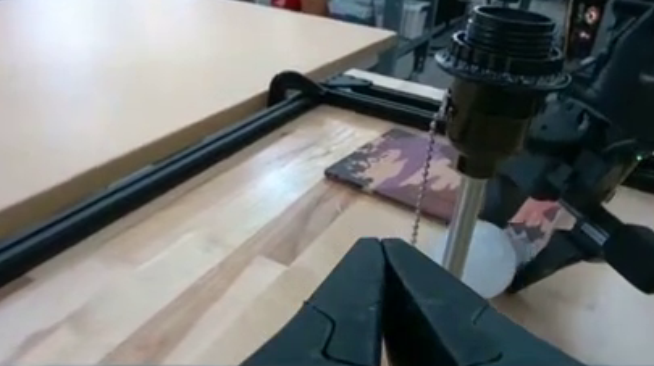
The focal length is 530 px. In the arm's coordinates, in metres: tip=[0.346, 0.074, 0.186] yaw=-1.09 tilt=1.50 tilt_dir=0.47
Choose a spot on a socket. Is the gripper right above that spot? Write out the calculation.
Socket: pixel (498, 78)
Spot straight below the gripper: below the image
Error right in the image ≈ 0.048 m
Error up in the image ≈ 0.099 m
Image right, in the arm's axes = (cos(yaw), sin(yaw)) = (cos(-1.09), sin(-1.09)) = (0.462, -0.887)
Image up, in the arm's axes = (-sin(yaw), cos(yaw)) = (0.887, 0.462)
Move = error right · image right + error up · image up = 0.048 · (0.462, -0.887) + 0.099 · (0.887, 0.462) = (0.110, 0.003) m
New position = tip + move = (0.346, 0.074) + (0.110, 0.003) = (0.456, 0.077) m
Length of the move = √(0.110² + 0.003²) = 0.110 m
Lined up (within 0.02 m)? 0.110 ≥ 0.02, so no
